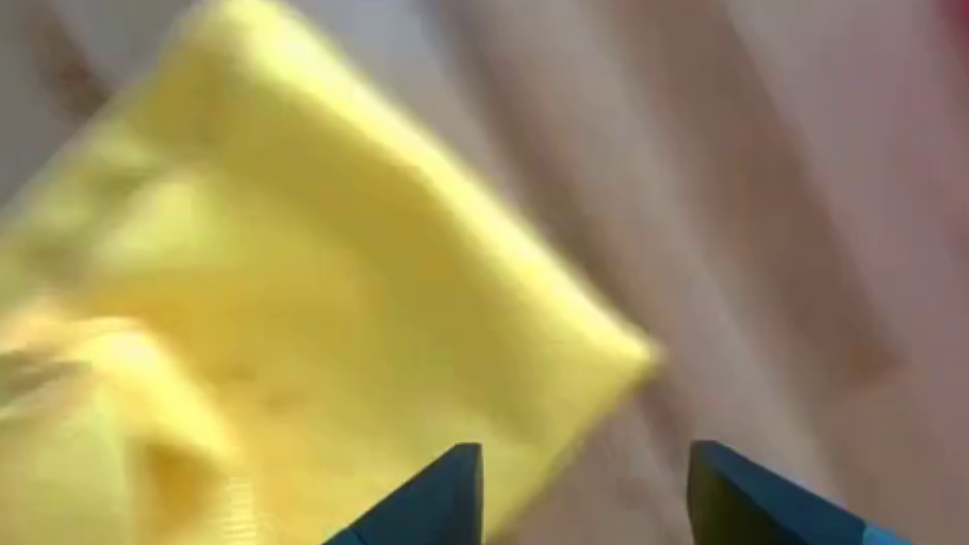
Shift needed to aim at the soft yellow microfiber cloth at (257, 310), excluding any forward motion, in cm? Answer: Slide 8.5 cm left and 0.3 cm up.
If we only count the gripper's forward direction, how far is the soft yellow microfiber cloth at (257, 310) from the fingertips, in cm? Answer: 8.1 cm along the approach axis.
